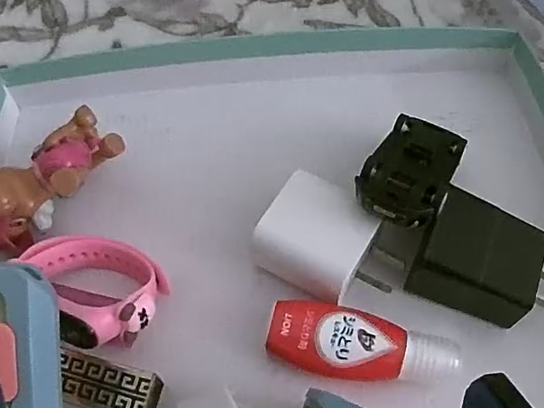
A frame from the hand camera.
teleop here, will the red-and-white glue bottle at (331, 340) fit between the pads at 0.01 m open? no
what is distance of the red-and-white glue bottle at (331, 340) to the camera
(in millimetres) 198
